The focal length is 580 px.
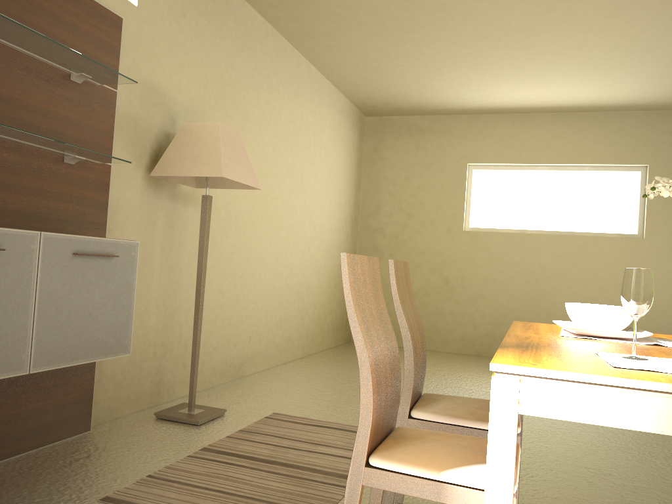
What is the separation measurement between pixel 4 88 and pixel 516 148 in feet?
19.3

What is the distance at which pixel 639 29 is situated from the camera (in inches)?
180

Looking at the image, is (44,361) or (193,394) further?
(193,394)

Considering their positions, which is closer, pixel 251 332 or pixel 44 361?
pixel 44 361

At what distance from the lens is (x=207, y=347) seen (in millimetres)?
4298

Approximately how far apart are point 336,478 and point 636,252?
5311 millimetres

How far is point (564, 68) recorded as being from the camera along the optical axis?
5.51 m

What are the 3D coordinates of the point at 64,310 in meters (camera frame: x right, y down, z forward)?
(-1.15, 0.25, 2.46)

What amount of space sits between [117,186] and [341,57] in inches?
121

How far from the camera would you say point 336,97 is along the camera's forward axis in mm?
6615

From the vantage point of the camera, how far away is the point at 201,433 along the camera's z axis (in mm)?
3238

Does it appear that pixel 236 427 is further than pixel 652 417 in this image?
Yes

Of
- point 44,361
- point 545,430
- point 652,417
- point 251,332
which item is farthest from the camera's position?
point 251,332

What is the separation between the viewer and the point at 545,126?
7.01 metres

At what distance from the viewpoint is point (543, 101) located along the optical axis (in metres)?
6.56

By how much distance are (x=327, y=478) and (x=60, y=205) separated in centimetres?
183

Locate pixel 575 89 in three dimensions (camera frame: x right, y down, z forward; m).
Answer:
(2.51, -1.70, 6.08)

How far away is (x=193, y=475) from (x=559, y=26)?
4.20m

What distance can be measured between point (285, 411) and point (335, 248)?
3235mm

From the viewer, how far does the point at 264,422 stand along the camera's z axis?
3.52m

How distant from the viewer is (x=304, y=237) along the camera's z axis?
19.5 ft

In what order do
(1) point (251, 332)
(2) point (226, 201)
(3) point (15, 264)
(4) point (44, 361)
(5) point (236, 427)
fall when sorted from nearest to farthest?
(3) point (15, 264) → (4) point (44, 361) → (5) point (236, 427) → (2) point (226, 201) → (1) point (251, 332)

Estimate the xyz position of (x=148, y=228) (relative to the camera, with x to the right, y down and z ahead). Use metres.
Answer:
(-1.15, -0.15, 3.57)
